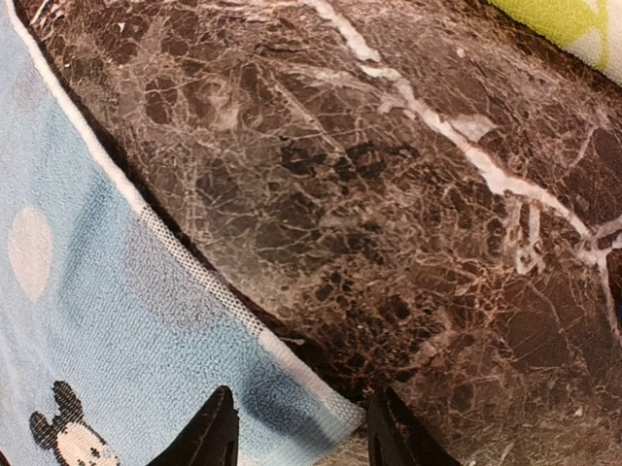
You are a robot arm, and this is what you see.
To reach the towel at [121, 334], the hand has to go left.
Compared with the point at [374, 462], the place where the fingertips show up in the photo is higher.
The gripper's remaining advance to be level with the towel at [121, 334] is 21 millimeters.
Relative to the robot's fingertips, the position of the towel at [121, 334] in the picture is higher.
